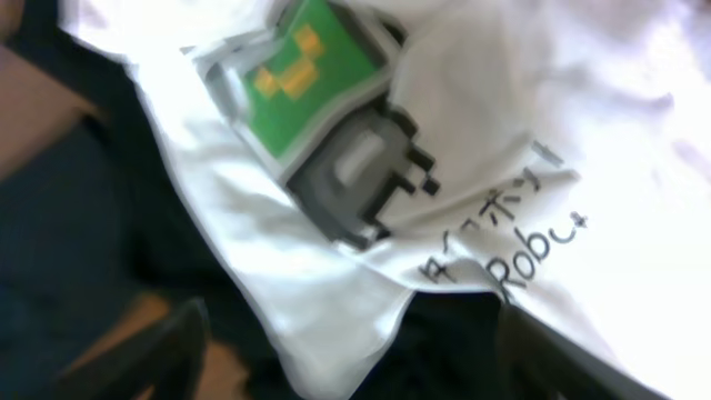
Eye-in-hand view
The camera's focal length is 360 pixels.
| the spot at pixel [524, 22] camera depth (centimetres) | 14 |
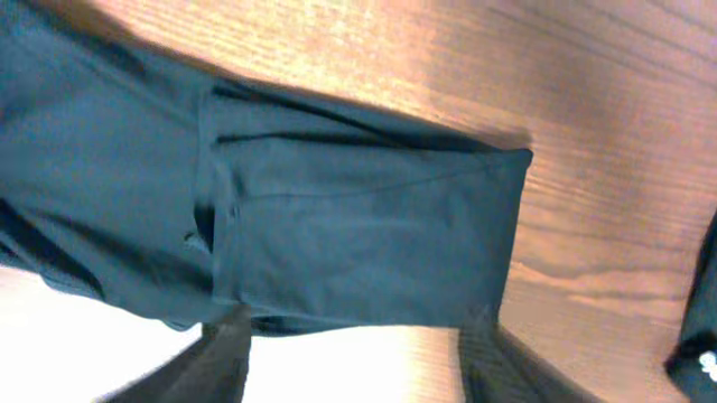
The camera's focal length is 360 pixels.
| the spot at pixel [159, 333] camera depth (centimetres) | 30 |
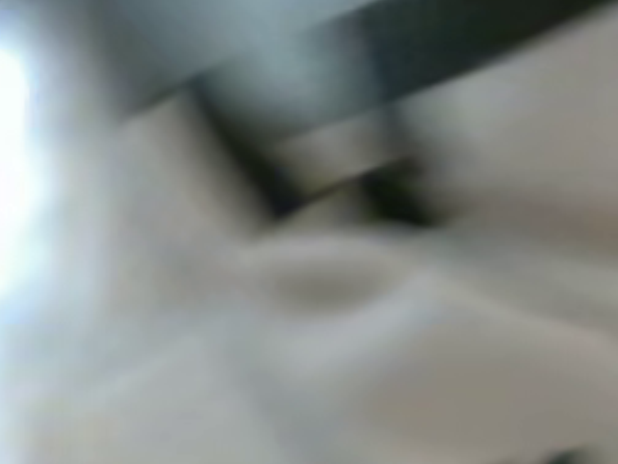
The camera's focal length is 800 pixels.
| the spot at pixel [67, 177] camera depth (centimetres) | 10 |
